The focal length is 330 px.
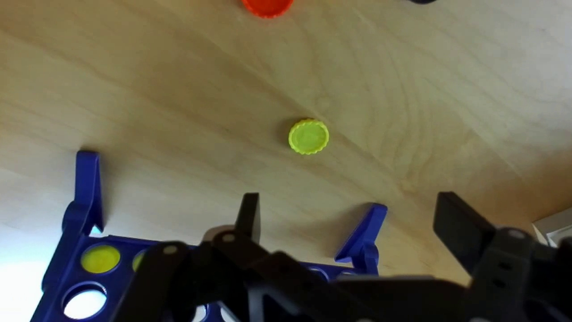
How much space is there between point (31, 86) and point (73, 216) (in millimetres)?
100

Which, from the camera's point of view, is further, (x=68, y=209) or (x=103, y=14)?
(x=68, y=209)

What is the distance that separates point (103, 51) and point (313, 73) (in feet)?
0.451

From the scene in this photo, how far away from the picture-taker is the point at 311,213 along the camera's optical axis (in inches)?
13.04

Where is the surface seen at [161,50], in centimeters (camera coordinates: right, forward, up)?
(-8.2, 21.1, 7.2)

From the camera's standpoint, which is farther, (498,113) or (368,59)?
(498,113)

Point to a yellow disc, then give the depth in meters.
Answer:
(309, 136), 0.259 meters

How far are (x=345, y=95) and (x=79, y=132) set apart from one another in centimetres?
20.2

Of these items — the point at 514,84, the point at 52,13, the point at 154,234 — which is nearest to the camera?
the point at 52,13

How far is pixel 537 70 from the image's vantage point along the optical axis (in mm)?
238

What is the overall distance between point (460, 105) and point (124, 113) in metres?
0.254

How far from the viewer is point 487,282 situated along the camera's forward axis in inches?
3.34

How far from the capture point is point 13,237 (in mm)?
323

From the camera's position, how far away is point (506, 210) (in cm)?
35.1

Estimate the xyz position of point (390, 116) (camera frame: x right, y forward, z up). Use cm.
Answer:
(8.0, 25.7, 3.7)

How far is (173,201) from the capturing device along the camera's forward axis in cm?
30.5

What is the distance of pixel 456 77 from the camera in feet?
0.782

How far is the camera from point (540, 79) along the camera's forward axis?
243mm
